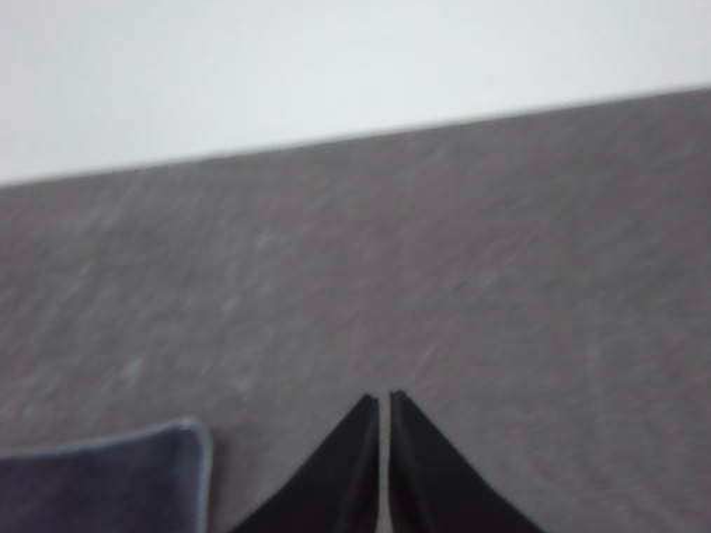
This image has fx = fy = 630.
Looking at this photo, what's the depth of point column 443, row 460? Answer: It's about 9.5cm away.
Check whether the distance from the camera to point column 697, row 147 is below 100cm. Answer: yes
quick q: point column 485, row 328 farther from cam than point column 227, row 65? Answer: no
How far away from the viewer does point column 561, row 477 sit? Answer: Roughly 34.8cm from the viewpoint.
